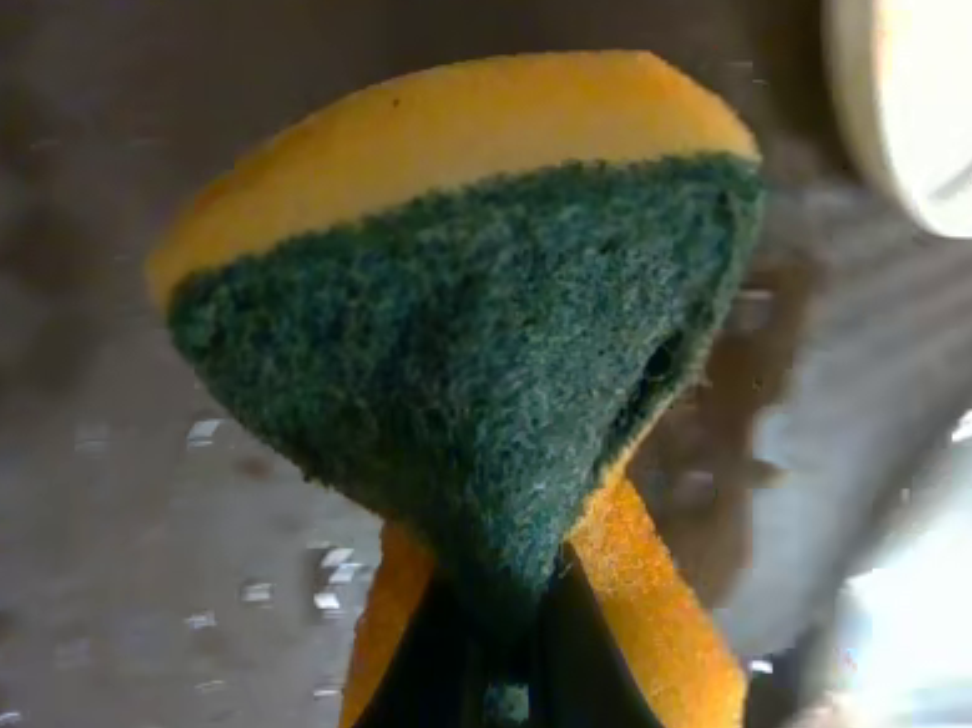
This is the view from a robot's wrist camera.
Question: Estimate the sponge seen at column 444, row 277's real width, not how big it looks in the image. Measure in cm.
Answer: 5.4 centimetres.

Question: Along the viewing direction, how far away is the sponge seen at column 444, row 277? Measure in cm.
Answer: 6.9 centimetres.

